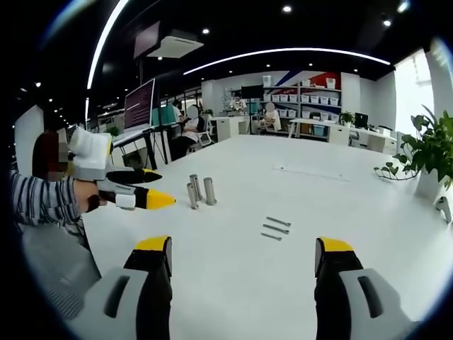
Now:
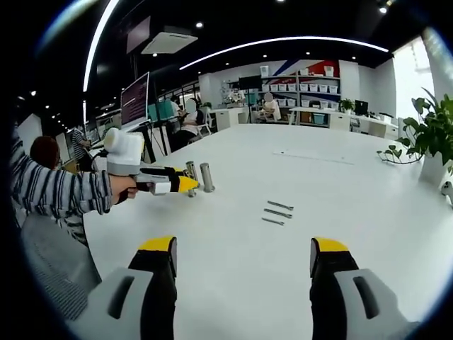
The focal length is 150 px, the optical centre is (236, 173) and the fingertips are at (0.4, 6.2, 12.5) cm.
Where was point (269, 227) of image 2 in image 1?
[267, 242]
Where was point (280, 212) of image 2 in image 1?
[278, 228]
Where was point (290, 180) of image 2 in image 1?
[288, 197]
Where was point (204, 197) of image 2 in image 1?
[206, 210]
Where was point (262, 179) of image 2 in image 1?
[262, 194]
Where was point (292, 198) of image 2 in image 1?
[290, 214]
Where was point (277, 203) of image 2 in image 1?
[275, 219]
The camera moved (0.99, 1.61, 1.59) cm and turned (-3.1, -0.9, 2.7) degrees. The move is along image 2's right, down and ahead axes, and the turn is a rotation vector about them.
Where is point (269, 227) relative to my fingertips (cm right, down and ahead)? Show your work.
Match in image 1: (267, 242)
Lens distortion: small
Corrected for the turn = (267, 242) rotated by (3.1, 0.9, -2.7) degrees = (272, 231)
Parallax in y = 231 − 227 = 4 px, too small to triangulate
Depth ≈ 22.5 cm
Right of the camera ≈ 5.3 cm
Down from the camera ≈ 8.7 cm
Offset = (right, down, depth) − fingertips = (5.3, 8.7, 22.5) − (0.4, 6.2, 12.5) = (4.9, 2.5, 10.0) cm
Between the fingers? no
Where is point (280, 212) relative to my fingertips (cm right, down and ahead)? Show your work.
Match in image 1: (278, 228)
Lens distortion: small
Corrected for the turn = (278, 228) rotated by (3.1, 0.9, -2.7) degrees = (282, 217)
Parallax in y = 217 − 212 = 5 px, too small to triangulate
Depth ≈ 25.0 cm
Right of the camera ≈ 7.7 cm
Down from the camera ≈ 6.9 cm
Offset = (right, down, depth) − fingertips = (7.7, 6.9, 25.0) − (0.4, 6.2, 12.5) = (7.3, 0.7, 12.5) cm
Between the fingers? no
